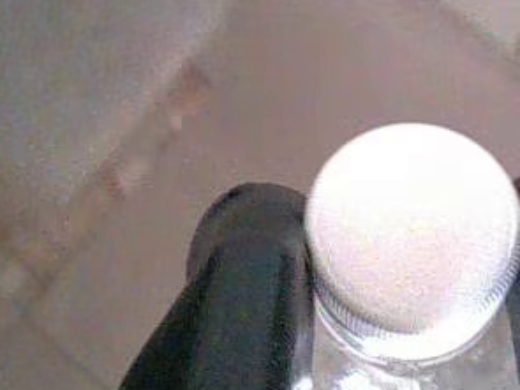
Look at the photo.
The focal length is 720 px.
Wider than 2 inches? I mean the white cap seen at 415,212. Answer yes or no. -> No
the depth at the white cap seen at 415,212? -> That's 8.7 centimetres.
